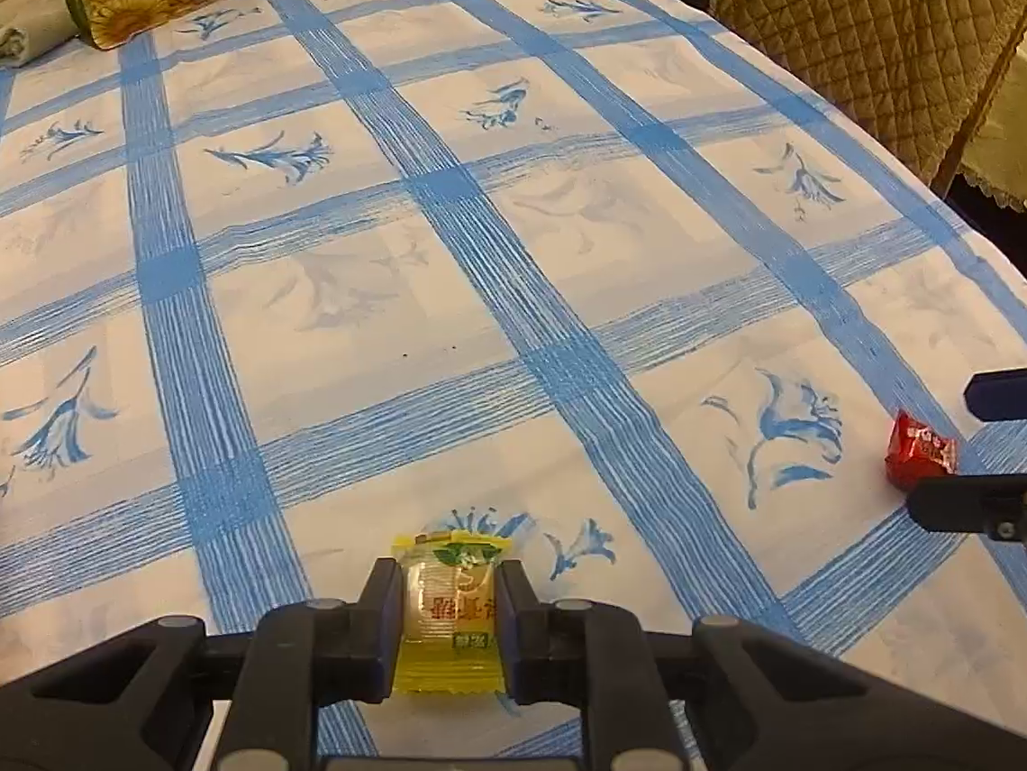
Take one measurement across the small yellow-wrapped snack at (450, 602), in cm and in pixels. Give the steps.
Actual size ≈ 3.9 cm
Edge pixels: (449, 695), (452, 531)
Size in pixels = sqrt((452 - 449)^2 + (695 - 531)^2) = 164 px
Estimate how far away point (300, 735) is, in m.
0.07
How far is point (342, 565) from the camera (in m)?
0.18
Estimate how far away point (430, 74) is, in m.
0.34
